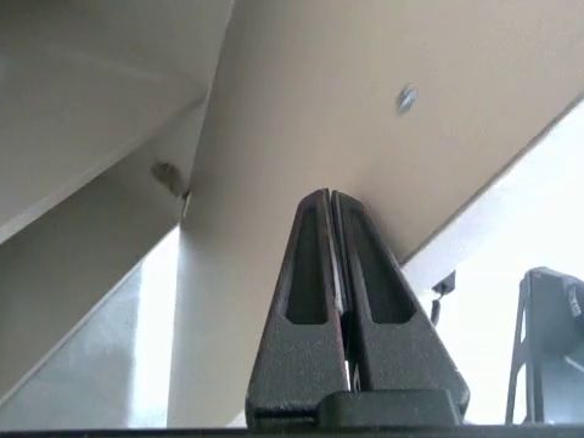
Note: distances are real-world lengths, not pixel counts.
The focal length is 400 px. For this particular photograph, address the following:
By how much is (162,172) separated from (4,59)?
0.787 feet

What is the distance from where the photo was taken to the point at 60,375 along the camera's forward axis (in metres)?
0.567

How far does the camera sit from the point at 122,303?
656 mm

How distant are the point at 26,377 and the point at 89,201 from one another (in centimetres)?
24.9

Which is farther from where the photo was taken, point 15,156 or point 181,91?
point 181,91

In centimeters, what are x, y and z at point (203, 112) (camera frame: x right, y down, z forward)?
(-10.9, -13.1, 49.2)

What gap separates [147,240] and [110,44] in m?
0.276

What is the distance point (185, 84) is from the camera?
0.458m

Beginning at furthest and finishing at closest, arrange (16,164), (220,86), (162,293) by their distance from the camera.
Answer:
(162,293) > (220,86) > (16,164)

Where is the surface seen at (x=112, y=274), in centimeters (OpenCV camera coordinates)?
(-25.0, 7.7, 55.1)

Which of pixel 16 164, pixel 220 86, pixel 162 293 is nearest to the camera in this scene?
pixel 16 164

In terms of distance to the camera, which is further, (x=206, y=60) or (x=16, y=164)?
(x=206, y=60)

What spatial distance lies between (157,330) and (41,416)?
18.7cm

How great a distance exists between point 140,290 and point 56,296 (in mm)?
183

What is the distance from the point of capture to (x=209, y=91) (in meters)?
0.471

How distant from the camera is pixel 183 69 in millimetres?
466

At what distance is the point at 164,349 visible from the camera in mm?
646

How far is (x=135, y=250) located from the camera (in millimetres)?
585

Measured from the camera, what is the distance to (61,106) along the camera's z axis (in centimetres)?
36.4

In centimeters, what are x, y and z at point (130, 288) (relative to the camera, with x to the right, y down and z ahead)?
(-27.1, 11.7, 66.4)

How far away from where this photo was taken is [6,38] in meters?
0.382

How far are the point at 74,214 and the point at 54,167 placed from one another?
0.273 meters

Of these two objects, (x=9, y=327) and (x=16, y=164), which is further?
(x=9, y=327)
